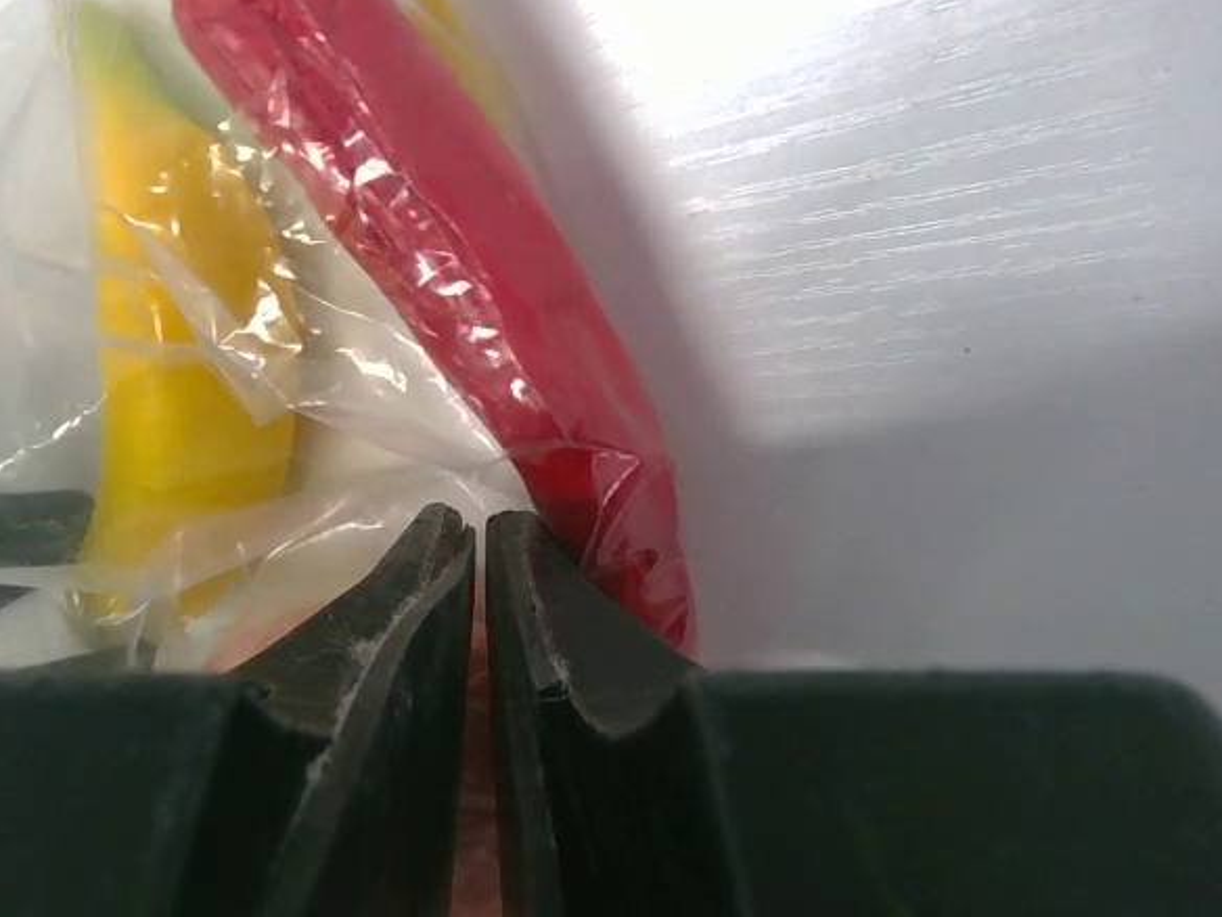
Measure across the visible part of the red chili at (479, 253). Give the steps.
Physical size ~ 2.5 cm
Opposite edges: (402, 312), (543, 205)
Size in the image = sqrt((543 - 402)**2 + (312 - 205)**2) = 177 px
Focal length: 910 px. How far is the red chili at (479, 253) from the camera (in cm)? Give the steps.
Distance = focal length * physical size / size in the image = 910 * 2.5 / 177 = 12.9 cm
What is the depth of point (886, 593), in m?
0.127
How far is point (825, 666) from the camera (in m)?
0.138
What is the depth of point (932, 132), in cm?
10.3
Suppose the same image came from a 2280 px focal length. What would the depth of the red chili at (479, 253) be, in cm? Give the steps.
Distance = focal length * physical size / size in the image = 2280 * 2.5 / 177 = 32.2 cm
